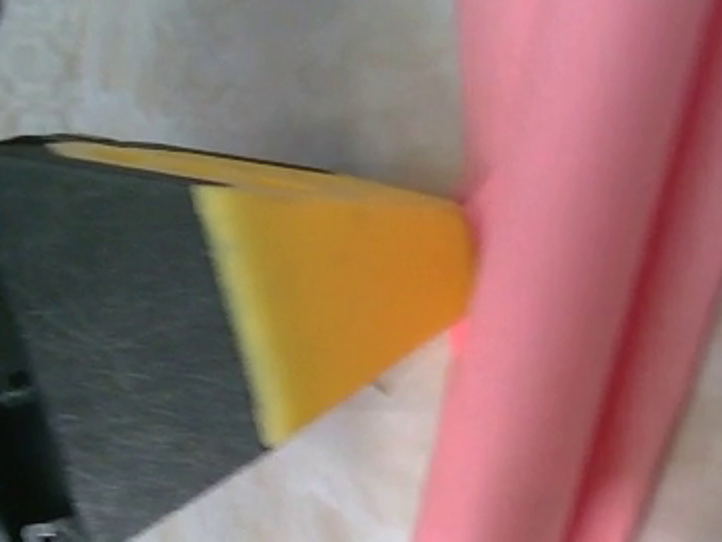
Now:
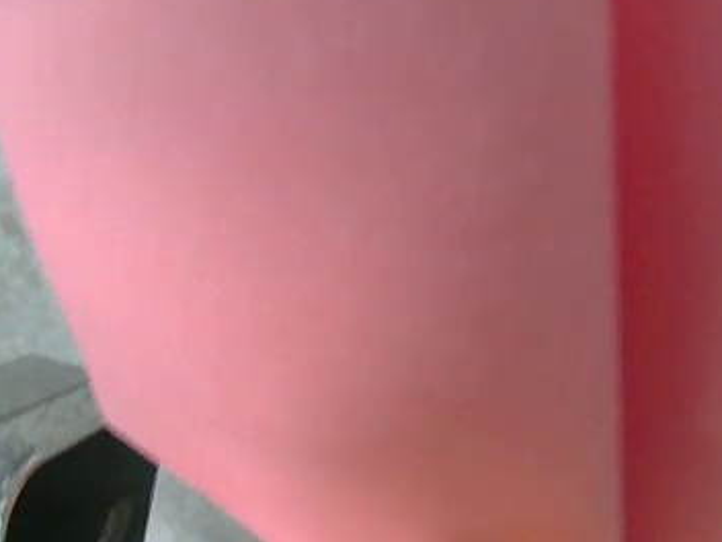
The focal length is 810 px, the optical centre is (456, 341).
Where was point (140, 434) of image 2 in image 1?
moved
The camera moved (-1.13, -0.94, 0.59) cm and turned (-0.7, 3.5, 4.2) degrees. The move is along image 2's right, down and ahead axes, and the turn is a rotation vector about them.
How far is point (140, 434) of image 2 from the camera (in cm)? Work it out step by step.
Match in image 1: it moved, so can't triangulate
Depth ≈ 12.0 cm
